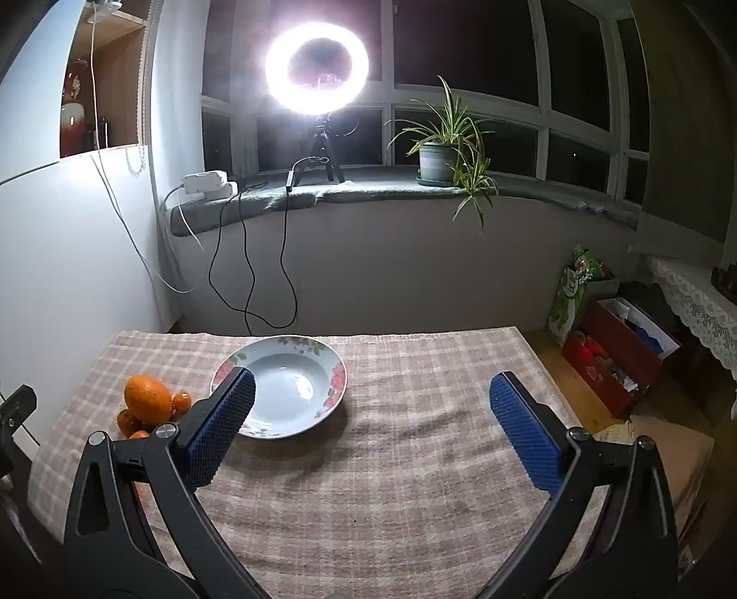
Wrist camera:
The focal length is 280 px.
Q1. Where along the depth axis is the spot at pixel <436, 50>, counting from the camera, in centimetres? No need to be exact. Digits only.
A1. 102

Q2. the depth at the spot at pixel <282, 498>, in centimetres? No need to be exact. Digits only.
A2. 21

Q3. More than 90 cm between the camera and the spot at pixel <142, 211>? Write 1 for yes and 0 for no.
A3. 0

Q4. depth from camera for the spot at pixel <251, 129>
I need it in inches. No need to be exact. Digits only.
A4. 46

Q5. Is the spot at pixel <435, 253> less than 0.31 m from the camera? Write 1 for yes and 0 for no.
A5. 0

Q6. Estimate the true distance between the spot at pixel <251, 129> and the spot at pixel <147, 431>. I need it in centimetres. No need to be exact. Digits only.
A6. 137

